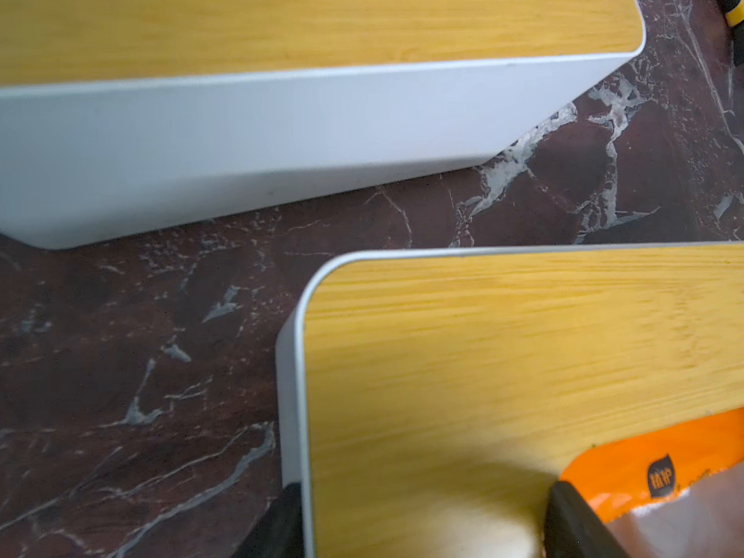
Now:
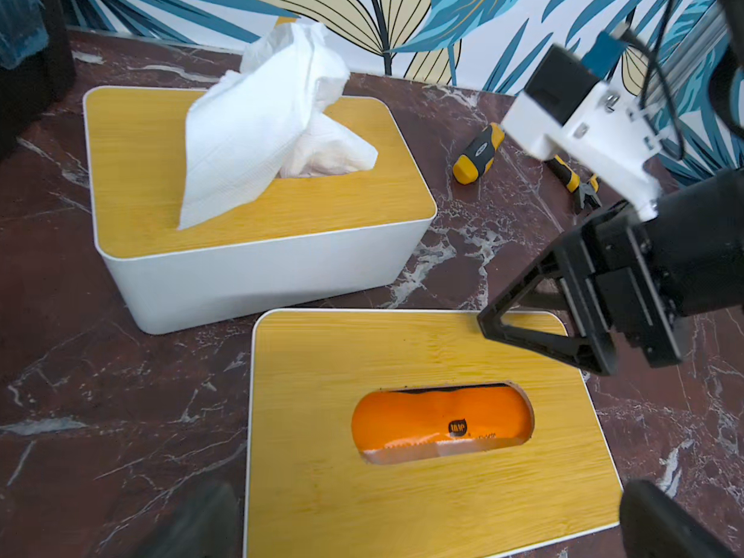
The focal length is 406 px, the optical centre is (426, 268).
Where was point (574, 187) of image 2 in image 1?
[740, 18]
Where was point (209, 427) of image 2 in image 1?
[182, 431]
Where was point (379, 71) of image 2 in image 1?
out of view
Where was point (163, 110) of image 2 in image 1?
out of view
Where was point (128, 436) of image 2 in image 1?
[19, 459]
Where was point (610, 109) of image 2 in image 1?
moved
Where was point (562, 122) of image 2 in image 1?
moved
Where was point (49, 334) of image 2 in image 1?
out of view
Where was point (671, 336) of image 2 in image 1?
moved
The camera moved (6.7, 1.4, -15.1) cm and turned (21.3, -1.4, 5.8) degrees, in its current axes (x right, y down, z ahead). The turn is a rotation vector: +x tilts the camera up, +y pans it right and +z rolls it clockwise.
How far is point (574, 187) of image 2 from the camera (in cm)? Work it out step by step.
Match in image 1: (740, 18)
Lens distortion: small, but non-square pixels can throw off triangulation
Estimated depth ≈ 55.8 cm
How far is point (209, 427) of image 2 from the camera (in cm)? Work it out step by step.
Match in image 1: (182, 431)
Lens distortion: small, but non-square pixels can throw off triangulation
Estimated depth ≈ 26.7 cm
